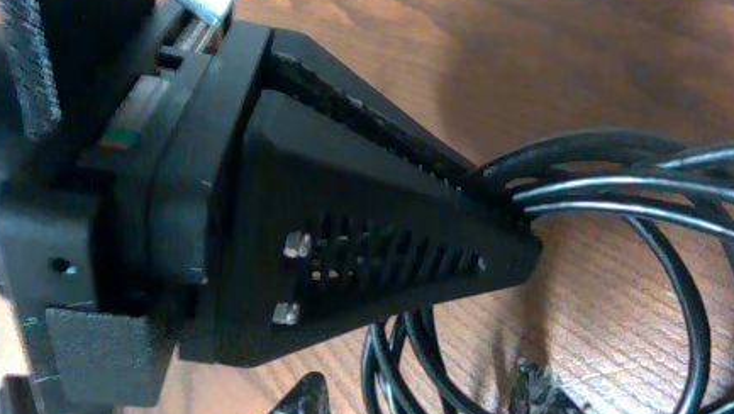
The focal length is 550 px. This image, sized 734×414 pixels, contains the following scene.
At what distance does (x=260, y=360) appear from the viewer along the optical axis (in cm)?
12.9

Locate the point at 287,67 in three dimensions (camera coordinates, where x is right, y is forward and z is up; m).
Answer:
(-0.017, 0.123, 0.030)

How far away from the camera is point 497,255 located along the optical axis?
0.13 m

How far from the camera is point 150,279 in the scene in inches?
3.64

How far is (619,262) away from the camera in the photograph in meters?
0.16

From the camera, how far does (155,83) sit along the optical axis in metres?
0.10

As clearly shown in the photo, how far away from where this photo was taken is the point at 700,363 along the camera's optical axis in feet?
0.41

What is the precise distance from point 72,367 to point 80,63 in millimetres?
51

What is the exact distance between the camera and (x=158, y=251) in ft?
0.29

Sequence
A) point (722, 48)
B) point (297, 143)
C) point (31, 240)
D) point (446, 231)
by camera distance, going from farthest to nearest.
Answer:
point (722, 48) > point (446, 231) > point (297, 143) > point (31, 240)

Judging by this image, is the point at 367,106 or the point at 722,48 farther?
the point at 722,48

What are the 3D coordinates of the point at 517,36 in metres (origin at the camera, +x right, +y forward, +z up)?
(0.060, 0.217, 0.068)

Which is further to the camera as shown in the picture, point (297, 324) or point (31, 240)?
point (297, 324)

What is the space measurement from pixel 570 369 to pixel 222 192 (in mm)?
123

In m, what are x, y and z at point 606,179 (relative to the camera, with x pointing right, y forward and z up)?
(0.053, 0.117, 0.006)

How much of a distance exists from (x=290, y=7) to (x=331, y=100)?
26.3 cm

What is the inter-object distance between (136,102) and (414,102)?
0.551 feet

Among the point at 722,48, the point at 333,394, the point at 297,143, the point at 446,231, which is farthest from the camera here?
the point at 333,394

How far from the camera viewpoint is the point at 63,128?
3.49 inches

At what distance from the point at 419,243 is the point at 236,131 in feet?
0.16

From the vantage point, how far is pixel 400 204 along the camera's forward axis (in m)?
0.11

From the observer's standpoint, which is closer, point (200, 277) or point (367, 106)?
point (200, 277)

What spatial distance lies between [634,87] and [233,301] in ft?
0.47
